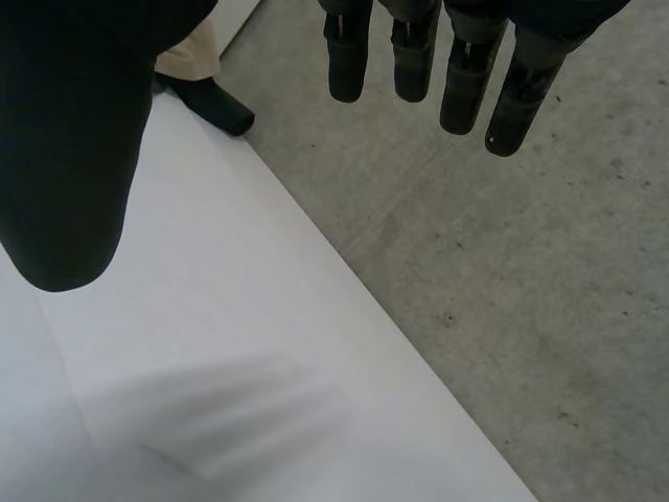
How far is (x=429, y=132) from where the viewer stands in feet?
2.334

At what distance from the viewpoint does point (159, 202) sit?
424 mm

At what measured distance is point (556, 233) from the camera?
60.1cm

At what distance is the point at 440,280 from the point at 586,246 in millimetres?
214

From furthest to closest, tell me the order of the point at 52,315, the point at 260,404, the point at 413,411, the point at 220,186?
the point at 220,186, the point at 413,411, the point at 260,404, the point at 52,315

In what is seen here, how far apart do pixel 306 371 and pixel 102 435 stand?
20.3 centimetres

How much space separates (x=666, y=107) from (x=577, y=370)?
1.245 ft

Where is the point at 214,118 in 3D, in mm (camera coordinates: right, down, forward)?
(-224, -249, 793)

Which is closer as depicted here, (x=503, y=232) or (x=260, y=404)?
(x=260, y=404)

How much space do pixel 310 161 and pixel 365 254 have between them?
22.4 cm

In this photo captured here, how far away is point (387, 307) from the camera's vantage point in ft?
2.336

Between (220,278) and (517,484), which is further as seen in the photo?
(517,484)

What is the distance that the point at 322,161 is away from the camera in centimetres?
80.9

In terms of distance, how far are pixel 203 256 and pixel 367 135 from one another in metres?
0.464

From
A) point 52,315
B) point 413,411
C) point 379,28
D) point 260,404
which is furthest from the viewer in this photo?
point 379,28

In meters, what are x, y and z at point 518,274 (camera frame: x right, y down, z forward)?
(0.284, 0.041, 0.620)

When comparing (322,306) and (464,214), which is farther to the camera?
(464,214)

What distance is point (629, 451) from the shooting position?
0.533m

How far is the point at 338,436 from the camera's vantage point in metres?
0.348

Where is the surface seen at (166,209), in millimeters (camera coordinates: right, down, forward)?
(-170, -39, 425)

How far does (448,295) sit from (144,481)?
0.541 m

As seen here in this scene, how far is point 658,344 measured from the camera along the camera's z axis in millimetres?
530

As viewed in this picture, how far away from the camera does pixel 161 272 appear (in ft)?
1.121
